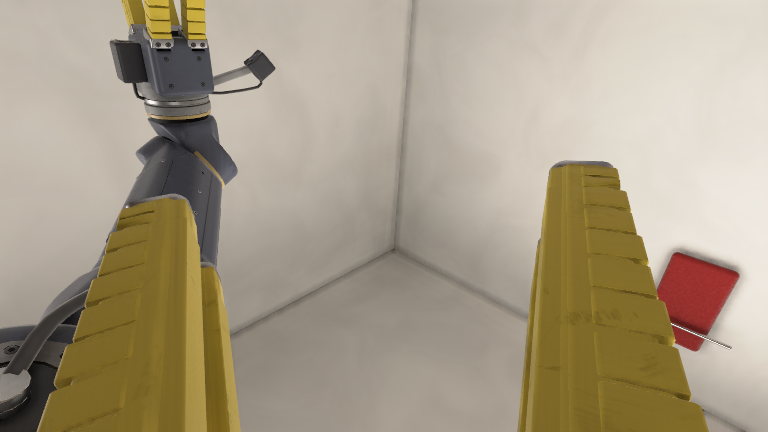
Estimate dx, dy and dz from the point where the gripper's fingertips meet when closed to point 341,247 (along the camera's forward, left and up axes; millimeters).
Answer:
(2027, 231, -170)

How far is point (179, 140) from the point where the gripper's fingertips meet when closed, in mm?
341

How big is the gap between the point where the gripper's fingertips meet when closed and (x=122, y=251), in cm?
7.8

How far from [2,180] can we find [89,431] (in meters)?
1.385

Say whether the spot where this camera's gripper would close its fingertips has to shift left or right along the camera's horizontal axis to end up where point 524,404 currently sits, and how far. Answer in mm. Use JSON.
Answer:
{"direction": "right", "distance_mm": 38}

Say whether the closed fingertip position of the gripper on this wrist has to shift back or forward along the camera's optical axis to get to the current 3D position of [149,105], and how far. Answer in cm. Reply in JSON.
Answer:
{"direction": "forward", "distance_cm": 24.8}

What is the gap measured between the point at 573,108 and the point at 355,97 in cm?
95.5

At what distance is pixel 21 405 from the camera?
0.137 m

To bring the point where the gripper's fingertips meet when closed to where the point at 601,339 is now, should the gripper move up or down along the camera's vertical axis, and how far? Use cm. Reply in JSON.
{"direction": "down", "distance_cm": 1.8}

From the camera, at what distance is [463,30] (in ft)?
5.896

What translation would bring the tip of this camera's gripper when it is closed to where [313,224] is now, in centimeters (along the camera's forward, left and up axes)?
(180.7, 34.7, -3.8)

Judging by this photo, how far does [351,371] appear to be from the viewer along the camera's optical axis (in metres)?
1.654

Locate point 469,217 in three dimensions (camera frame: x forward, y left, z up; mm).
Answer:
(2083, -454, -8)

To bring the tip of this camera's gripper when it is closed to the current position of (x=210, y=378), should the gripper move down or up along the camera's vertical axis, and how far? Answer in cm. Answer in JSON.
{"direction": "down", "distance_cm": 4.0}

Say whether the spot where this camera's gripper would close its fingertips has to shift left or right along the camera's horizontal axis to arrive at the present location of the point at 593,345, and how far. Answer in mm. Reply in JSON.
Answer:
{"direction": "right", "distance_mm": 42}

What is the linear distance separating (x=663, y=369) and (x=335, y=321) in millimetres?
1941

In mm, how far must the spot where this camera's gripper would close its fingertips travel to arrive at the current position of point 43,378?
137

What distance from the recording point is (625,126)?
147.6 centimetres

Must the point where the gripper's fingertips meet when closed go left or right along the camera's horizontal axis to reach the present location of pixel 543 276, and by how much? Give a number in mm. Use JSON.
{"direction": "right", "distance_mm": 40}

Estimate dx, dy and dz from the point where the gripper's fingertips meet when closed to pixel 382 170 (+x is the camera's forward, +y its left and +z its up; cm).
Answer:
(206.2, 0.4, 26.1)
